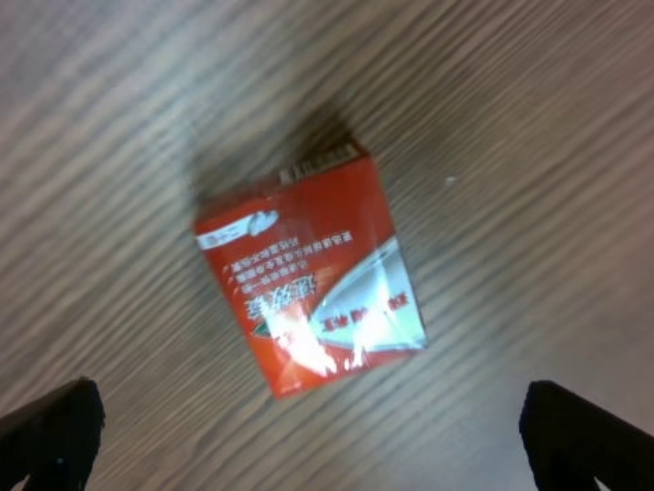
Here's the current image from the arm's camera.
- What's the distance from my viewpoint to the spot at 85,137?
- 171 millimeters
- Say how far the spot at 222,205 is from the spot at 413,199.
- 83 millimeters
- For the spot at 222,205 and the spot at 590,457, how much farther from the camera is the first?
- 97 millimeters
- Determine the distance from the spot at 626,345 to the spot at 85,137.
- 281 millimeters
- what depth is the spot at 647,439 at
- 68 millimeters
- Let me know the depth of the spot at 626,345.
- 240 millimeters
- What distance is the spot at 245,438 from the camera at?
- 233 millimeters
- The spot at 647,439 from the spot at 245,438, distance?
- 202 millimeters
